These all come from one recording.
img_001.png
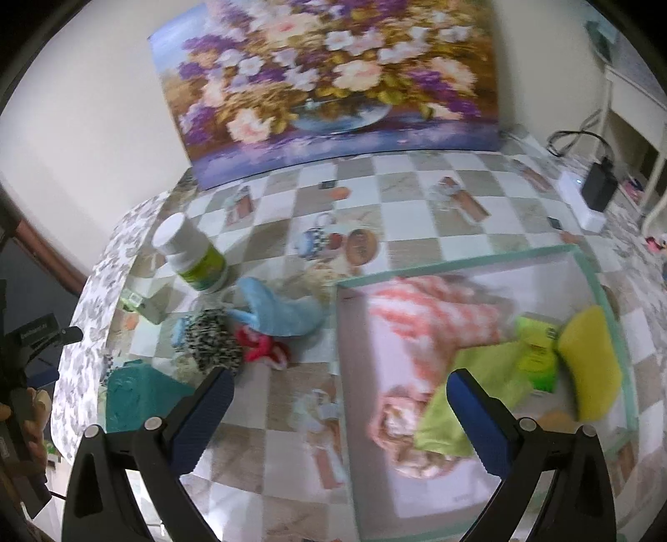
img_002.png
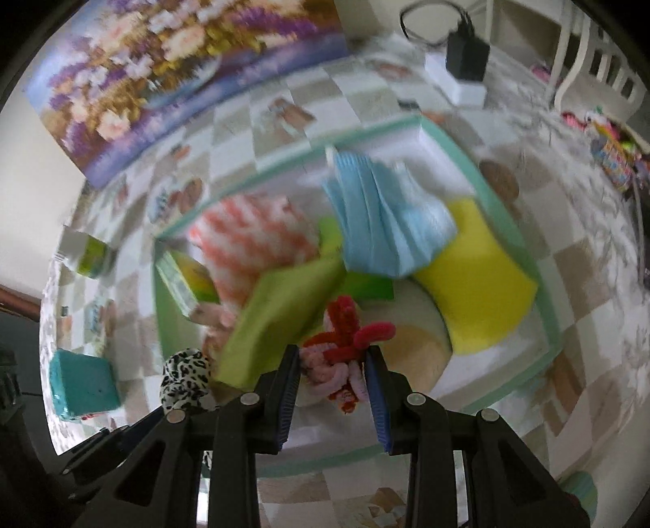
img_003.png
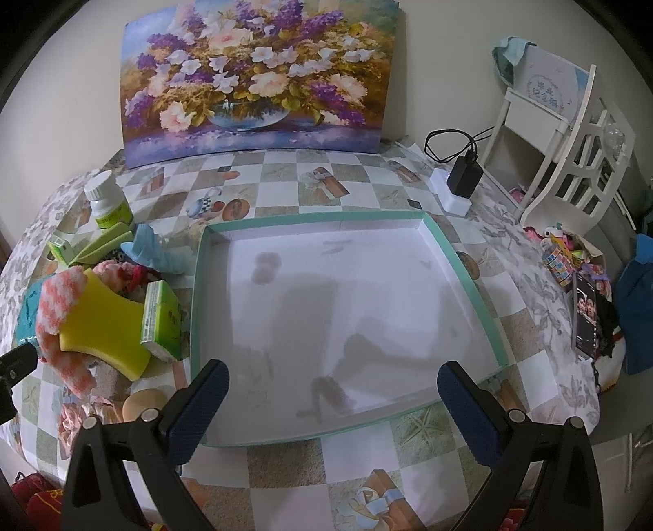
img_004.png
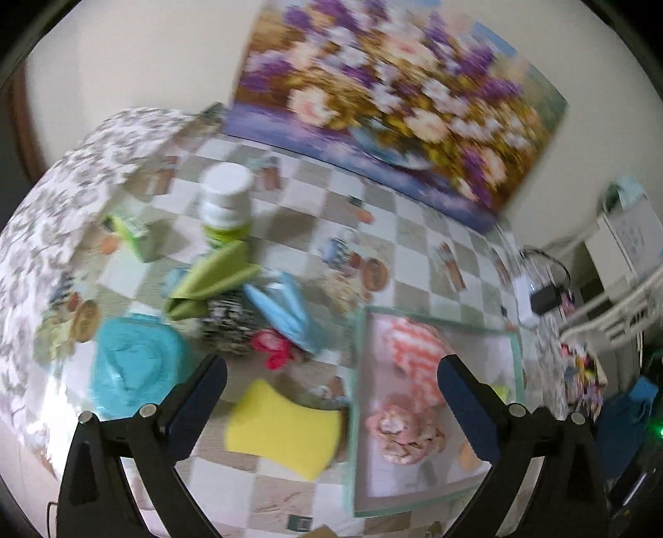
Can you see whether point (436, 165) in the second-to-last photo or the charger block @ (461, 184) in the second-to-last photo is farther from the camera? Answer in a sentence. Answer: Point (436, 165) in the second-to-last photo is deeper.
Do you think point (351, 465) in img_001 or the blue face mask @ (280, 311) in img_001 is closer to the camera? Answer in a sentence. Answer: I'd say point (351, 465) in img_001.
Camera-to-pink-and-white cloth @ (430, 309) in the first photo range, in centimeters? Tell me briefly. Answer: About 16.3 cm from the camera.
